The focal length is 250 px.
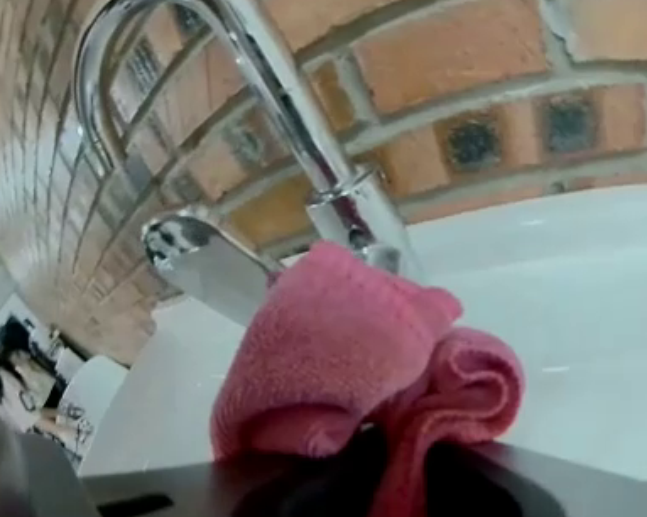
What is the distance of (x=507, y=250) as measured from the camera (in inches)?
5.57

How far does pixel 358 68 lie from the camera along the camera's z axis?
0.148 m

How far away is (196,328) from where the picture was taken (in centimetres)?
36.8

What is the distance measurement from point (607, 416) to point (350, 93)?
24.5cm

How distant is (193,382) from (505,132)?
1.331ft

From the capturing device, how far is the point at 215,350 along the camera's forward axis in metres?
0.313

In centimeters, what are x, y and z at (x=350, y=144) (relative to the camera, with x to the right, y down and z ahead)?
(1.6, -8.2, 18.0)

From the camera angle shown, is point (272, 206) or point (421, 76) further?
point (272, 206)

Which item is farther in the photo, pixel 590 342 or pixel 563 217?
pixel 563 217

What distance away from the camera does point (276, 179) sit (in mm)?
224

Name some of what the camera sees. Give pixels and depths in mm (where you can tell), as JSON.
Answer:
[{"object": "faucet", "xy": [274, 75], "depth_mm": 103}, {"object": "brick wall", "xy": [543, 19]}, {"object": "pink cloth", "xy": [357, 365]}, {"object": "lever", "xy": [203, 261]}]

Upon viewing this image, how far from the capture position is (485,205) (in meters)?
0.162

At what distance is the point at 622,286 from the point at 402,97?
7.23 inches

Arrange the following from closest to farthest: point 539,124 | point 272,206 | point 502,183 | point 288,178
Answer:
point 539,124
point 502,183
point 288,178
point 272,206

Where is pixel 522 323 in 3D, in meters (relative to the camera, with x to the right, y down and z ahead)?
(0.115, 0.036, 0.115)

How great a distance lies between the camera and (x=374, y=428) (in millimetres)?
85

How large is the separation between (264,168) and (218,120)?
0.183ft

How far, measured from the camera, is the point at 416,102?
5.70 inches
